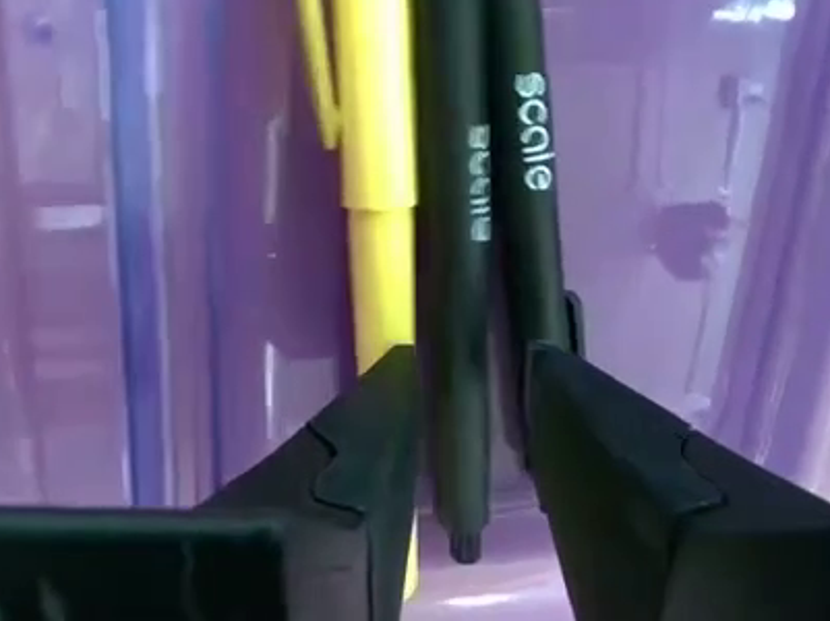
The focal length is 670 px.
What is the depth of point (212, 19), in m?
0.092
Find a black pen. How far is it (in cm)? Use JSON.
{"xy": [450, 290], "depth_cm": 10.1}
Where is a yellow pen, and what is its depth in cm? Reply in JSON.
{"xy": [371, 123], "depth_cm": 9.3}
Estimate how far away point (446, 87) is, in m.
0.094
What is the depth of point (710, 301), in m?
0.119
